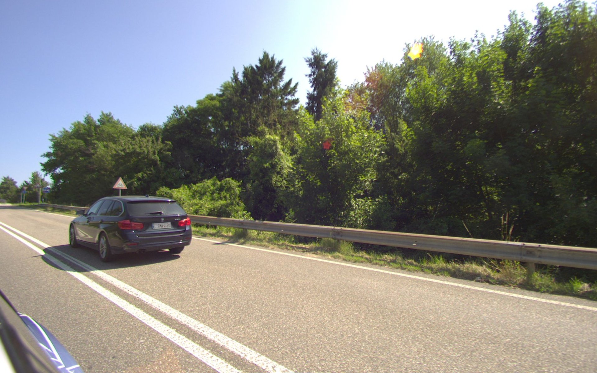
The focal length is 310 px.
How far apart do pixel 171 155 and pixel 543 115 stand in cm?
3616

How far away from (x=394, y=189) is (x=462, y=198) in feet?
20.8

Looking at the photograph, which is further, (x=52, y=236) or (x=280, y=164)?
(x=280, y=164)

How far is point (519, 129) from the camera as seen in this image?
10410mm

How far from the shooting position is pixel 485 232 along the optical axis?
11.0 m

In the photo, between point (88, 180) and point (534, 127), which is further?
point (88, 180)

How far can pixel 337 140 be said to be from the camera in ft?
43.1

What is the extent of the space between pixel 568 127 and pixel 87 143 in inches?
1965

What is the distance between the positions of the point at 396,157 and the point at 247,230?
1017cm

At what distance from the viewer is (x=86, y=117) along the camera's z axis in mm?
44497

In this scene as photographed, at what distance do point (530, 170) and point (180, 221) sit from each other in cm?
1077

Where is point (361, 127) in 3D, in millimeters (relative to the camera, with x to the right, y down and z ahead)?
(2742, -2297, 12650)

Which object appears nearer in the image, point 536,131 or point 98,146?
point 536,131

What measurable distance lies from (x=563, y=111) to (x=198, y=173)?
101 feet

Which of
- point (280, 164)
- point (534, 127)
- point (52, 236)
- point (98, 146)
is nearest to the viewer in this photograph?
point (534, 127)

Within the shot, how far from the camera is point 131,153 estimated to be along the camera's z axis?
3195 centimetres

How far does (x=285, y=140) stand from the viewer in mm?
21942

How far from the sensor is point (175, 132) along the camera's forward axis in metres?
38.6

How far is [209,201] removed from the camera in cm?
2241

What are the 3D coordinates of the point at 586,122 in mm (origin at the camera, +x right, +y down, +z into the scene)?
(9287, -1927, 9832)

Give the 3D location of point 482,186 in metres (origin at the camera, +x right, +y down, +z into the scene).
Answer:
(6.75, 0.05, 11.09)

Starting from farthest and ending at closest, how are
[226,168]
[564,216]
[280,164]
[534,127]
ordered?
[226,168] → [280,164] → [534,127] → [564,216]

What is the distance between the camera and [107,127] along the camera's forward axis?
42.1 m
